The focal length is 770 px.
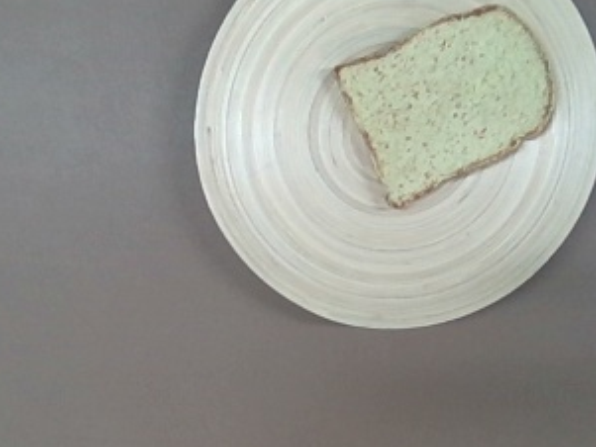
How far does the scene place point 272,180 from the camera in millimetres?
613

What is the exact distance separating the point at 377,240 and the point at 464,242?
6.8cm

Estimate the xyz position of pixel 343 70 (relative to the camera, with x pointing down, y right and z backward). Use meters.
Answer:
(-0.114, 0.034, -0.599)

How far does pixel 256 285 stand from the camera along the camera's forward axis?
2.101 feet

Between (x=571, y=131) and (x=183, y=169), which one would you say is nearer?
(x=571, y=131)

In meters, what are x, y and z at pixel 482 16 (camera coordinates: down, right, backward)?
(-0.148, 0.133, -0.582)

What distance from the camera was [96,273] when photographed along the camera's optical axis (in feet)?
2.096

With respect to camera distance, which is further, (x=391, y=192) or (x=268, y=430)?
(x=268, y=430)

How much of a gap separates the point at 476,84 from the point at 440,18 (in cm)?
5.8

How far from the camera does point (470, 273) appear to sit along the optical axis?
1.999ft

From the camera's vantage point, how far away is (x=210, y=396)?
644mm

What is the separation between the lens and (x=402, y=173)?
601 mm

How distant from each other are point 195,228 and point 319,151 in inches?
4.74

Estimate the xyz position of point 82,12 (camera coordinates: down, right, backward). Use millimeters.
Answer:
(-166, -172, -626)

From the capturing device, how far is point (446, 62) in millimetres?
589

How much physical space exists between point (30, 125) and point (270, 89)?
19.9 cm

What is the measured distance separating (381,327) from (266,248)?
4.42 inches

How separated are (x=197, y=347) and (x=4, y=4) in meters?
0.315

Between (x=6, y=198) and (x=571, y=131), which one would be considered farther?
(x=6, y=198)

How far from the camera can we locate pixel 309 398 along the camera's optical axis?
0.643 metres

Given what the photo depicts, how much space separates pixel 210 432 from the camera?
25.40 inches
